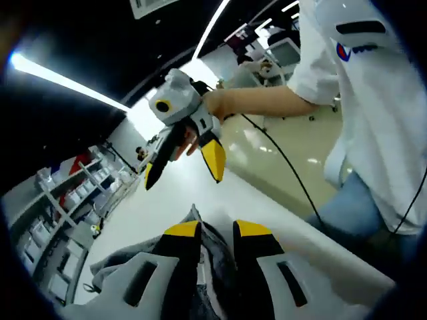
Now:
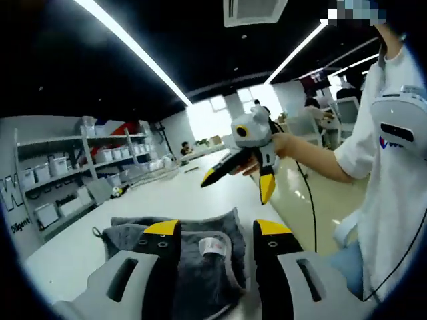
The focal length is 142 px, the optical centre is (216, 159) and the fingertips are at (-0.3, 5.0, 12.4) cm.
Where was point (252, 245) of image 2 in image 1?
[234, 246]
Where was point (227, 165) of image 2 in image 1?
[163, 152]
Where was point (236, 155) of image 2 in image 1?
[169, 137]
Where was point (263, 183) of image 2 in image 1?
[207, 154]
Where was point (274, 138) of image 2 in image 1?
[204, 99]
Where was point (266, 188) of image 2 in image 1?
[214, 159]
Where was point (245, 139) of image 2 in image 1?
[170, 114]
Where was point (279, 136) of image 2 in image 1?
[209, 95]
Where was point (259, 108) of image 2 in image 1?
[175, 72]
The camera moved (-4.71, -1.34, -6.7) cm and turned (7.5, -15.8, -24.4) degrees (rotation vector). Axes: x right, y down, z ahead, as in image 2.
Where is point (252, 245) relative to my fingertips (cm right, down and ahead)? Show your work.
Match in image 1: (234, 246)
Lens distortion: too large to triangulate
Depth by eye ≈ 19.3 cm
Right of the camera ≈ 5.8 cm
Down from the camera ≈ 13.8 cm
Offset = (right, down, depth) − fingertips = (5.8, 13.8, 19.3) − (-0.3, 5.0, 12.4) = (6.1, 8.8, 6.9) cm
Would the fingertips close on that exact spot? no
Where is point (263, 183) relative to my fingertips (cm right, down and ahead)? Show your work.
Match in image 1: (207, 154)
Lens distortion: too large to triangulate
Depth by eye ≈ 20.9 cm
Right of the camera ≈ 7.2 cm
Down from the camera ≈ 3.6 cm
Offset = (right, down, depth) − fingertips = (7.2, 3.6, 20.9) − (-0.3, 5.0, 12.4) = (7.5, -1.4, 8.5) cm
Would the fingertips close on that exact spot? no
